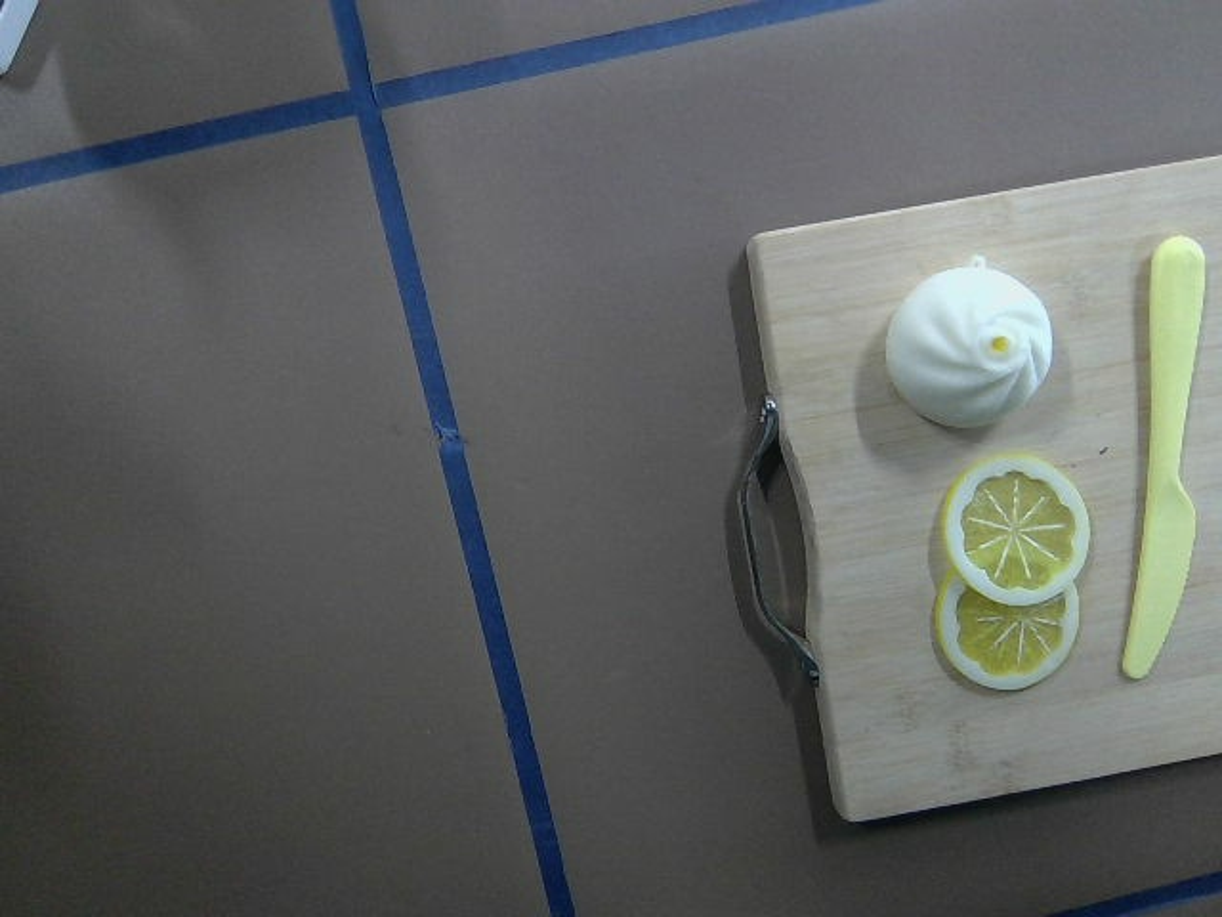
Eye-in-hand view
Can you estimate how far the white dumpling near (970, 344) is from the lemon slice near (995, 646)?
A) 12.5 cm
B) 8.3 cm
A
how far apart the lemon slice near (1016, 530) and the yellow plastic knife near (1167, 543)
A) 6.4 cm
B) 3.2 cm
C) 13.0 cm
A
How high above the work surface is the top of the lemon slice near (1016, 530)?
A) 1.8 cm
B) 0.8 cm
A
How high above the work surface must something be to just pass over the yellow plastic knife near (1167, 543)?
1.7 cm
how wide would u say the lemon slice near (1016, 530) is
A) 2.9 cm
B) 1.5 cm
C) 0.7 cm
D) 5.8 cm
D
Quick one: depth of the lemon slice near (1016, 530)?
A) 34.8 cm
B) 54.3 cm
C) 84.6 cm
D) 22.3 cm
A
